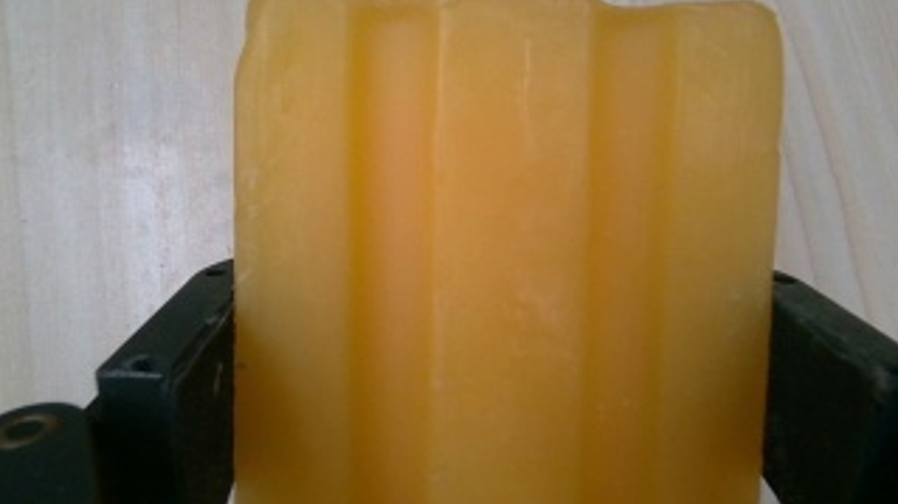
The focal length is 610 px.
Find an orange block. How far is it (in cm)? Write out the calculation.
Pixel: (508, 288)
Edge pixels: (235, 284), (769, 284)
Apparent span = 769 - 235 = 534 px
Physical span: about 6.7 cm
Distance from the camera = focal length * physical span / apparent span = 610 * 6.7 / 534 = 7.7 cm
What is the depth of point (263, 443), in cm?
7.7
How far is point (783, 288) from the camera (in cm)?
8.3
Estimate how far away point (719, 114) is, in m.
0.074
